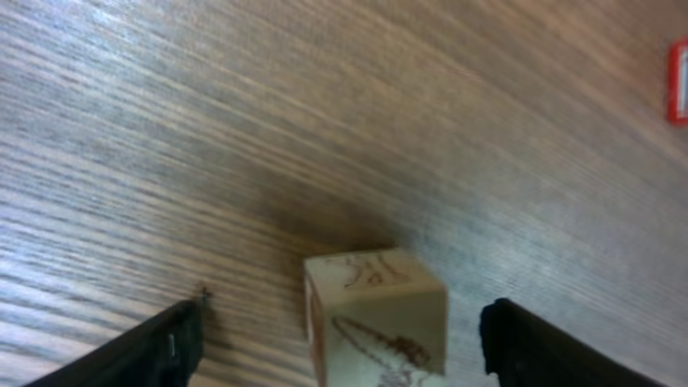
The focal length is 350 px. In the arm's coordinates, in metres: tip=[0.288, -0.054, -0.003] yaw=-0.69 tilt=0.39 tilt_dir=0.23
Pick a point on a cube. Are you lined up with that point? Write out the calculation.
Cube: at (376, 296)
Where the gripper would land: (340, 318)
Offset right in the picture ≈ 0.003 m
Offset up in the picture ≈ 0.015 m
Picture right, in the arm's axes = (cos(yaw), sin(yaw)) = (cos(-0.69), sin(-0.69)) = (0.771, -0.637)
Picture up, in the arm's axes = (-sin(yaw), cos(yaw)) = (0.637, 0.771)
Move = offset right × picture right + offset up × picture up = 0.003 × (0.771, -0.637) + 0.015 × (0.637, 0.771) = (0.012, 0.010) m
Target = tip + move = (0.288, -0.054) + (0.012, 0.010) = (0.300, -0.044) m
Distance to move = √(0.012² + 0.010²) = 0.016 m
Lined up (within 0.02 m)? 0.016 < 0.02, so yes
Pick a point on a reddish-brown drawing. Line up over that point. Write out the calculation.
Reddish-brown drawing: at (373, 273)
Where the gripper would land: (340, 318)
Offset right in the picture ≈ 0.006 m
Offset up in the picture ≈ 0.015 m
Picture right, in the arm's axes = (cos(yaw), sin(yaw)) = (cos(-0.69), sin(-0.69)) = (0.771, -0.637)
Picture up, in the arm's axes = (-sin(yaw), cos(yaw)) = (0.637, 0.771)
Move = offset right × picture right + offset up × picture up = 0.006 × (0.771, -0.637) + 0.015 × (0.637, 0.771) = (0.014, 0.008) m
Target = tip + move = (0.288, -0.054) + (0.014, 0.008) = (0.302, -0.046) m
Distance to move = √(0.014² + 0.008²) = 0.016 m
Lined up before the move (within 0.02 m)? 0.016 < 0.02, so yes
